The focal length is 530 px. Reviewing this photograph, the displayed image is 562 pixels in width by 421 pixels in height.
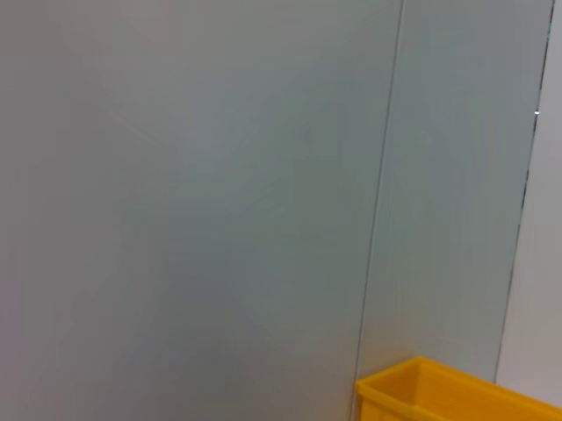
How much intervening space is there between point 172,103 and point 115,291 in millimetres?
134

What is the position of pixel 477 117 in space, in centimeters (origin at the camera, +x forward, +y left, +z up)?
(69.0, -25.9, 12.2)

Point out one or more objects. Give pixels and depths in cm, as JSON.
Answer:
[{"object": "trash can", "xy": [439, 389], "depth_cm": 65.2}]

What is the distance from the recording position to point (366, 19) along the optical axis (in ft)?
1.636

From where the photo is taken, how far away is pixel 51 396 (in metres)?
0.344

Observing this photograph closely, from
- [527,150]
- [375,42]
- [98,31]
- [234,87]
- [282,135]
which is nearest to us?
[98,31]

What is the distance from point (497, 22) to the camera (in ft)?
2.251

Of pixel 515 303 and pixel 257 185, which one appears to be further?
pixel 515 303

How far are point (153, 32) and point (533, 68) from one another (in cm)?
64.3

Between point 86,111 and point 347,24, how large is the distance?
0.845ft

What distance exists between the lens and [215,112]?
0.396 metres

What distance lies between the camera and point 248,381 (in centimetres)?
46.6

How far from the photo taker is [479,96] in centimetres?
68.4

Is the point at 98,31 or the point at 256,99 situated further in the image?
the point at 256,99

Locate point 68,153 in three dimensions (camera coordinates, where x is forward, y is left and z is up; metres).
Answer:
(0.327, 0.125, 0.037)

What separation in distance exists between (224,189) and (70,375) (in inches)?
6.60

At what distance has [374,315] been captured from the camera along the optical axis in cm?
59.3

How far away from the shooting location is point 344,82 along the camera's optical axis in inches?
19.40
